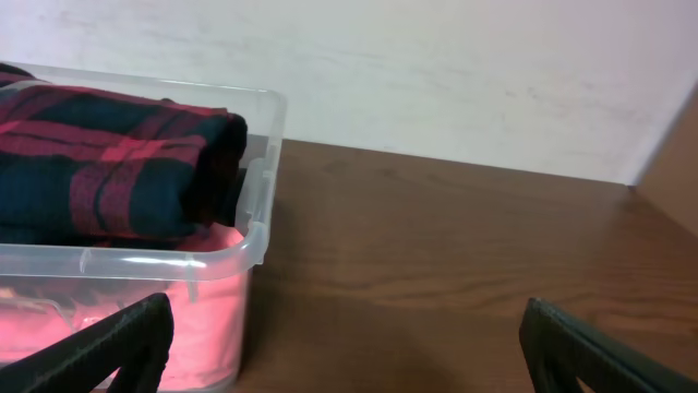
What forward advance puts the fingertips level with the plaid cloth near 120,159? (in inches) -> about 3.7 inches
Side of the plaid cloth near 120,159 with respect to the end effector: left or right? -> left
